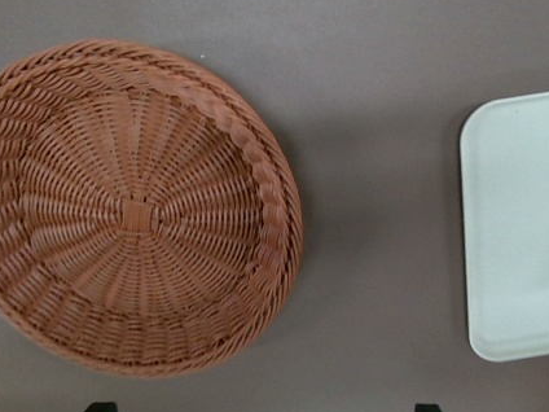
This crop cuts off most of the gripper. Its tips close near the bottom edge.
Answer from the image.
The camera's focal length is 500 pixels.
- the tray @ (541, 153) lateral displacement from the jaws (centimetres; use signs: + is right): 22.6
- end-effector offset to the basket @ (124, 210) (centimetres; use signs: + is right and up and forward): (-15.1, 3.9, 30.0)
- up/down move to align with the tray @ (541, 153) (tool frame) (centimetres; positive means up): 9.0
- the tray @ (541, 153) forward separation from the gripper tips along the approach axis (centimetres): 30.8
